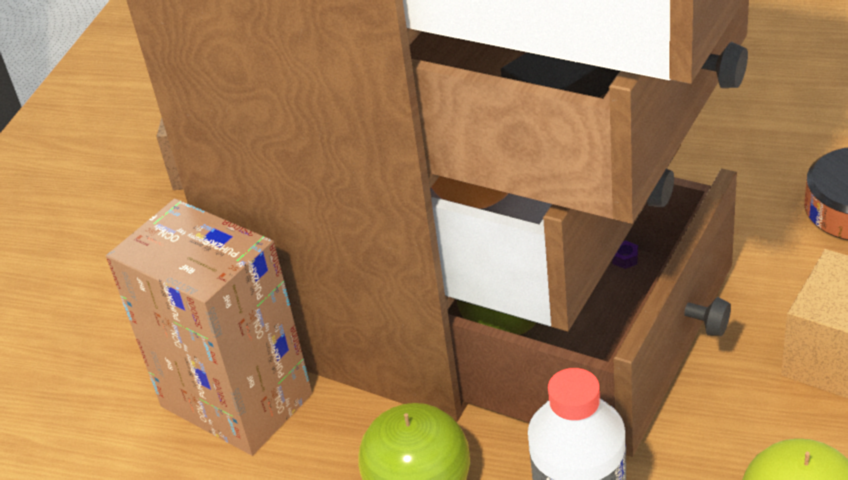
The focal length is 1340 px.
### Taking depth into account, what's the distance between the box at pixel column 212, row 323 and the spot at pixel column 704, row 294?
roughly 35.8 centimeters

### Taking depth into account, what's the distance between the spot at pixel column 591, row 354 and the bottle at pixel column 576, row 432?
roughly 18.9 centimeters

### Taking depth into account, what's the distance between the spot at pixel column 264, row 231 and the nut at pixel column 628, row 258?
roughly 29.1 centimeters

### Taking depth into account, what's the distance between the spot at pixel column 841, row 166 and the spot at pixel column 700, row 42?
roughly 43.5 centimeters

